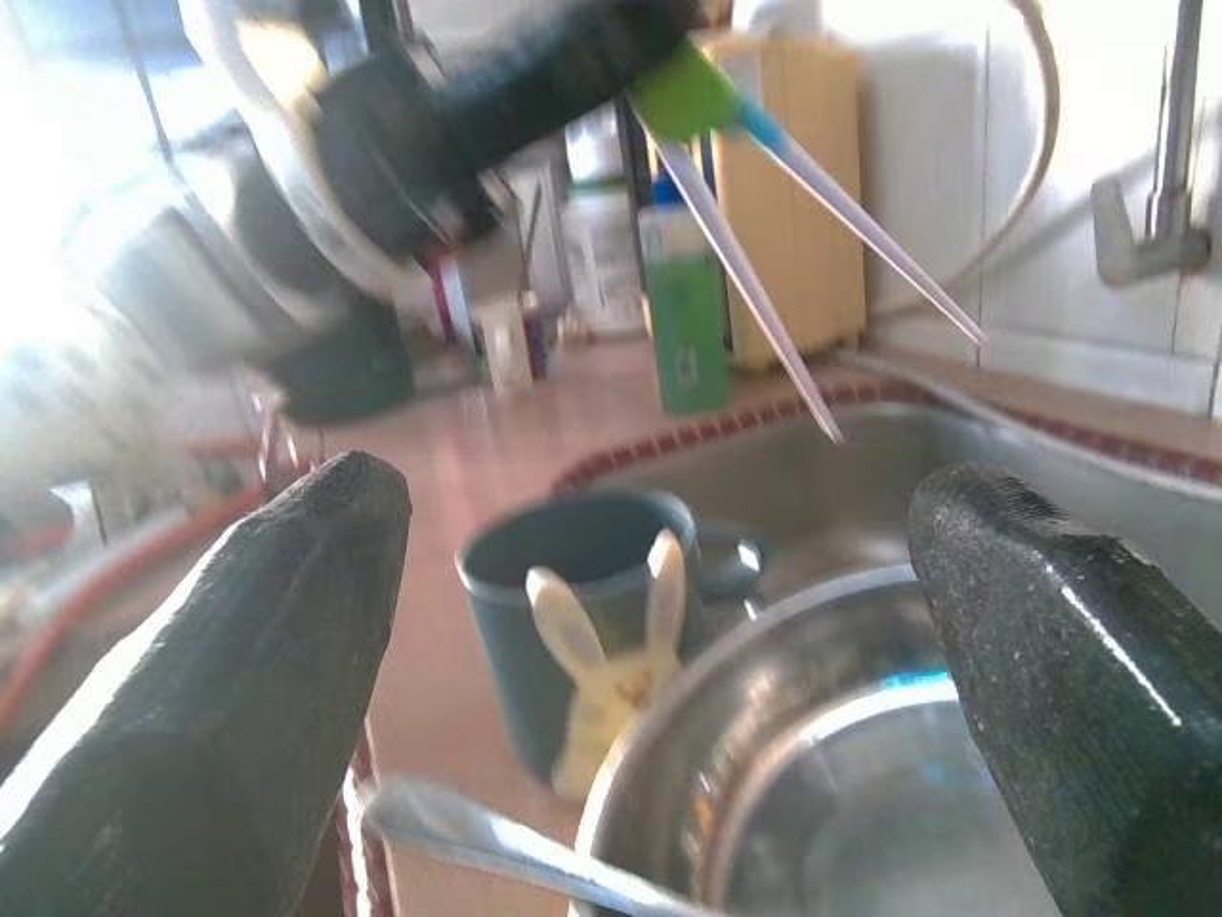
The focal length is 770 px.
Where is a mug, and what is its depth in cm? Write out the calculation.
Pixel: (541, 717)
Edge pixels: (501, 700), (669, 495)
Size in pixels = sqrt((669 - 501)^2 + (700 - 495)^2) = 265 px
Physical size ≈ 9.6 cm
Distance = focal length * physical size / size in pixels = 770 * 9.6 / 265 = 27.9 cm
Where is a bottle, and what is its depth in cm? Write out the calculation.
Pixel: (684, 287)
Edge pixels: (648, 296), (722, 287)
Size in pixels = sqrt((722 - 648)^2 + (296 - 287)^2) = 75 px
Physical size ≈ 6.2 cm
Distance = focal length * physical size / size in pixels = 770 * 6.2 / 75 = 63.7 cm
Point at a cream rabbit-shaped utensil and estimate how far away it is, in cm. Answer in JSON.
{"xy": [613, 686], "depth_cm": 24.9}
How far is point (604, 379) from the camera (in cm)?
82.3
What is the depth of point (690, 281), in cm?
62.6
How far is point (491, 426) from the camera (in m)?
0.727
